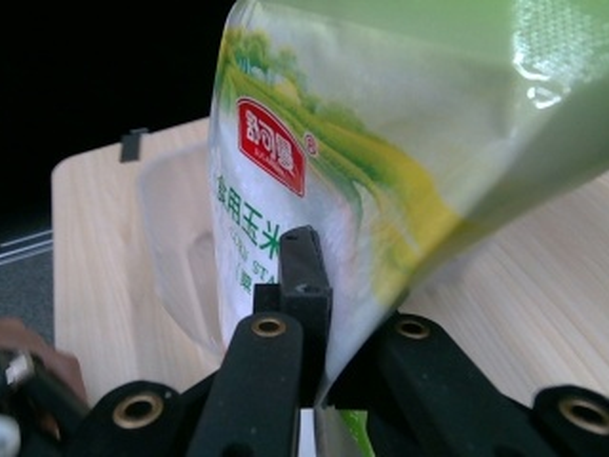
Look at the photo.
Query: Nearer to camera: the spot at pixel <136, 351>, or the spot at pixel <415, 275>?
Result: spot at pixel <415, 275>
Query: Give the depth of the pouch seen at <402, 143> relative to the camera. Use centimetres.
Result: 7.5
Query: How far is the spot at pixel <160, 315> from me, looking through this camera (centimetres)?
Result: 32.3
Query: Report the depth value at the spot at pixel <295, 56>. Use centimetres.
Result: 10.3
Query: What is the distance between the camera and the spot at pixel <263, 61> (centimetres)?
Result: 12.4
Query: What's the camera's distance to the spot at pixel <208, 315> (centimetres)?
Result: 32.3
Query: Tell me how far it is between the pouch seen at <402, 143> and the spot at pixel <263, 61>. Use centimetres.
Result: 6.7
